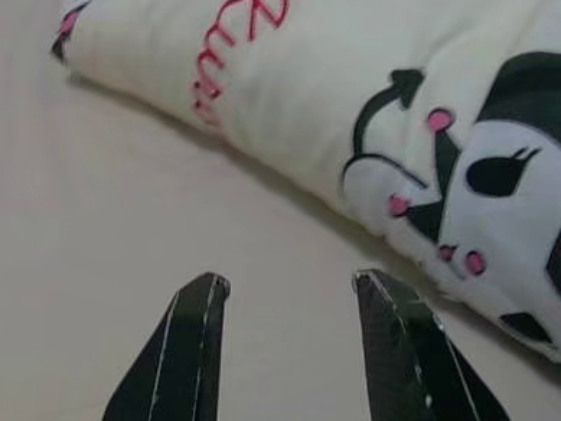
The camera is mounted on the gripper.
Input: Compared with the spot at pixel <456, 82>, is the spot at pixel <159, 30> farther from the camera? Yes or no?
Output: Yes
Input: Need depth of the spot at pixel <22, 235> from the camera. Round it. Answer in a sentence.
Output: In camera coordinates, the spot at pixel <22, 235> has a depth of 38 cm.
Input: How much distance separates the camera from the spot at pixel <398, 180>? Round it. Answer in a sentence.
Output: The distance from the camera to the spot at pixel <398, 180> is 27 cm.
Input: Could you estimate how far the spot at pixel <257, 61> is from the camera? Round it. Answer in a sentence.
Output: The spot at pixel <257, 61> is at a depth of 32 cm.
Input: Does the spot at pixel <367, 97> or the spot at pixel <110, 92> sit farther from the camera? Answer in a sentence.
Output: Depth comparison of the spot at pixel <367, 97> and the spot at pixel <110, 92>: the farther is the spot at pixel <110, 92>.
